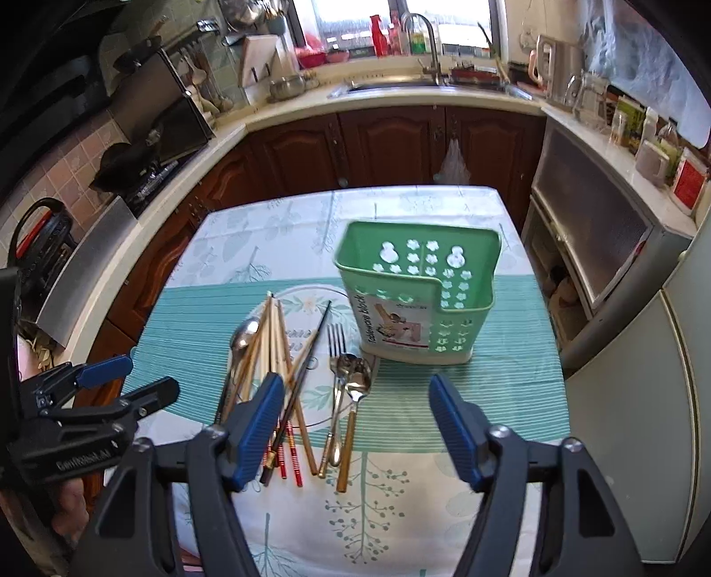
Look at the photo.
Question: the depth at the green utensil holder at column 417, row 293? No need to be exact. Don't use digits.
Answer: one hundred ninety-seven millimetres

Question: the depth at the spot at column 188, row 428? No need to be exact. Don't use digits.
Answer: two hundred eighty-seven millimetres

Question: the depth at the spot at column 357, row 274? No need to be exact. Don't use digits.
Answer: two hundred two millimetres

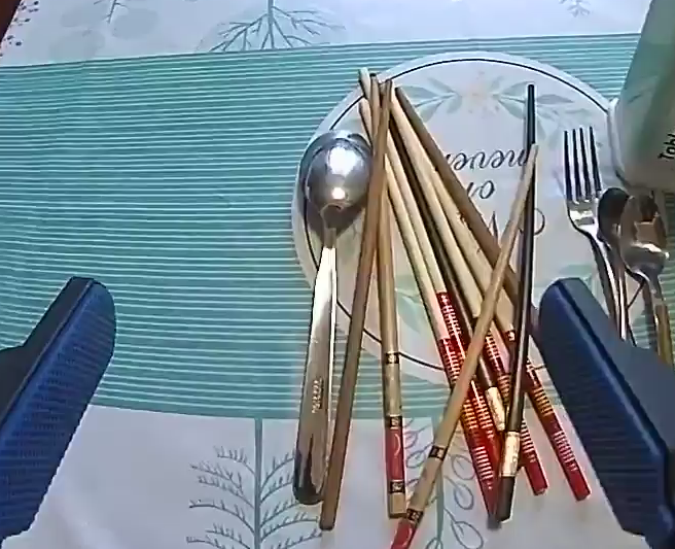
Question: the depth at the fork at column 580, row 179? No need to be exact. Don't use digits.
Answer: three hundred fifty-six millimetres

Question: the depth at the round white mat at column 477, row 97? No need to be exact. Don't use digits.
Answer: three hundred ninety-three millimetres

Question: the depth at the large steel spoon at column 329, row 200? No need to be exact. Don't use digits.
Answer: three hundred fifty millimetres

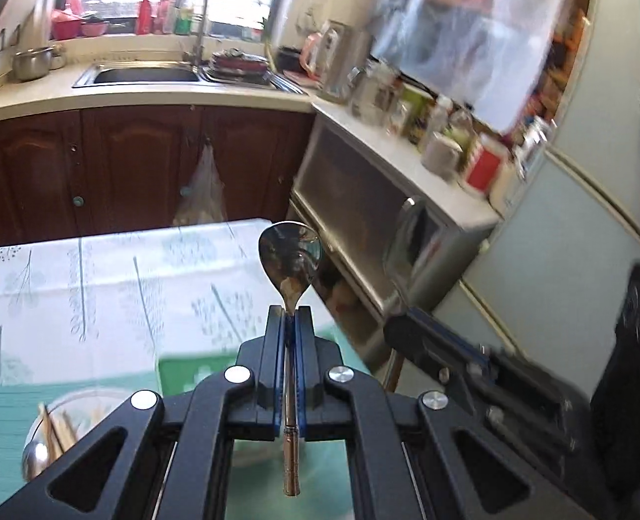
Question: the depth at the spot at column 492, row 204? No need to be exact. Don't use digits.
Answer: seven hundred sixty-five millimetres

Question: the depth at the spoon at column 290, row 257? No need to be exact. Don't use digits.
Answer: one hundred thirty-one millimetres

Question: the depth at the spot at column 300, row 347? No need to be exact. Don't use digits.
Answer: one hundred millimetres

